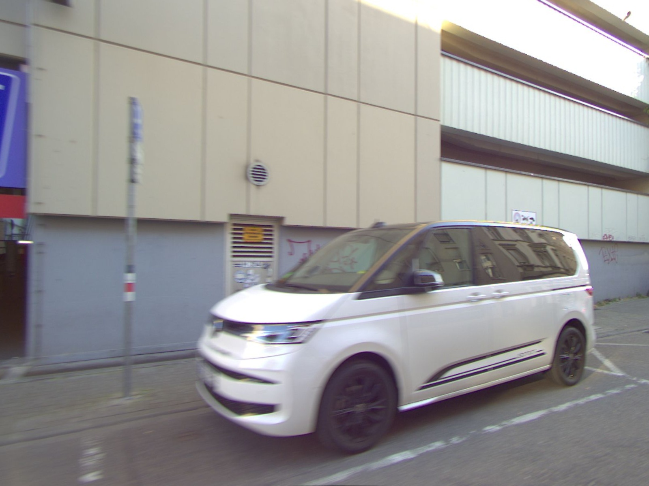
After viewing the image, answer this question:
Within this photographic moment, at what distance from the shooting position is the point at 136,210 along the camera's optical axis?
602cm

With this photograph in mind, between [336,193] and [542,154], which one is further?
[542,154]

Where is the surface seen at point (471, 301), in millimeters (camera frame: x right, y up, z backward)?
(1448, -551, -3862)

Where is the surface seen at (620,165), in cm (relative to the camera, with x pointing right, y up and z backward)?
(999, 251, -1311)

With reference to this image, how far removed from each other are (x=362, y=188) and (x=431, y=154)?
2.10 metres

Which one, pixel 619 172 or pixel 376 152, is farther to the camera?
pixel 619 172

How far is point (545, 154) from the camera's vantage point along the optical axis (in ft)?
40.6

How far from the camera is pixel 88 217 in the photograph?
5859 millimetres

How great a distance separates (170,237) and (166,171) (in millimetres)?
985

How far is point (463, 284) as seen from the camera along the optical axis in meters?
3.82

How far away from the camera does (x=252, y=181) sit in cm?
681

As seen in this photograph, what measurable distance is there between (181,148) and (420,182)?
4.87m

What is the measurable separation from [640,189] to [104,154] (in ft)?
56.8

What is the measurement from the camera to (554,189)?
36.3 ft

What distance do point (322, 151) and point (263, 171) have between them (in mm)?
1288

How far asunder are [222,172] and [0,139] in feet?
9.32

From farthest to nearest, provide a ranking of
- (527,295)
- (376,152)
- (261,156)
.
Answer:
1. (376,152)
2. (261,156)
3. (527,295)

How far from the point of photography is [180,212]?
6.31 m

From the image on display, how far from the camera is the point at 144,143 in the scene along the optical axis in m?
6.05

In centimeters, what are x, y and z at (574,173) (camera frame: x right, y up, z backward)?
(988, 264, -1543)

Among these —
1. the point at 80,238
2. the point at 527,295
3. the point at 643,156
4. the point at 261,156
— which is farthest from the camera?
the point at 643,156

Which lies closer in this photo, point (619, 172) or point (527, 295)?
point (527, 295)

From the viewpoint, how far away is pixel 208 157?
651 cm
